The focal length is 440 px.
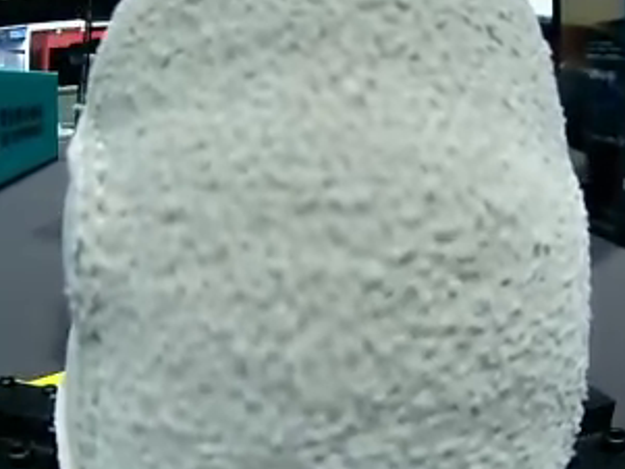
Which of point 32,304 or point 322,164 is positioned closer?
point 322,164

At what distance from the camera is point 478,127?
47 millimetres

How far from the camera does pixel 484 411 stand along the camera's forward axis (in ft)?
0.14

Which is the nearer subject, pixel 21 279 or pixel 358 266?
pixel 358 266

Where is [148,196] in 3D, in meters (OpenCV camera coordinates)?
(-0.018, -0.004, 0.045)

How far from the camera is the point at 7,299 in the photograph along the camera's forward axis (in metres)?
0.20

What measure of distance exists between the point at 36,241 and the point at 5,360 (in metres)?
0.16

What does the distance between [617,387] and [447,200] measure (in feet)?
0.57

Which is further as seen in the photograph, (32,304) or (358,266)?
(32,304)

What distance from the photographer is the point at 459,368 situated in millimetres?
43

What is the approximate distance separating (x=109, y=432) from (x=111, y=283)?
1.8 centimetres

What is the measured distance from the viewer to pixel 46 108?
54.8cm

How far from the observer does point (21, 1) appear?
3844 millimetres

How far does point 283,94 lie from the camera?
46 mm

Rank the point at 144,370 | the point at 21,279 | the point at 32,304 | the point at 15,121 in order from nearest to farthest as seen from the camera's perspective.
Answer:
the point at 144,370 < the point at 32,304 < the point at 21,279 < the point at 15,121

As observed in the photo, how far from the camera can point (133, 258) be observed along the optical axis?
45mm

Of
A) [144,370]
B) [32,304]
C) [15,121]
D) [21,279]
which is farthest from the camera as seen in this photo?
[15,121]

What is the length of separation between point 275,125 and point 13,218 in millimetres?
380

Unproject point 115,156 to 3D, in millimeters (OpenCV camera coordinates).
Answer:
(-23, -9, 47)

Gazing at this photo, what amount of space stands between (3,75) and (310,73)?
0.53 meters

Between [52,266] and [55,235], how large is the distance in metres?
0.07

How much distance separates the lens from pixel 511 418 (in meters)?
0.04

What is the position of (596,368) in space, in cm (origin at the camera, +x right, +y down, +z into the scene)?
(13.0, 6.4, 16.5)
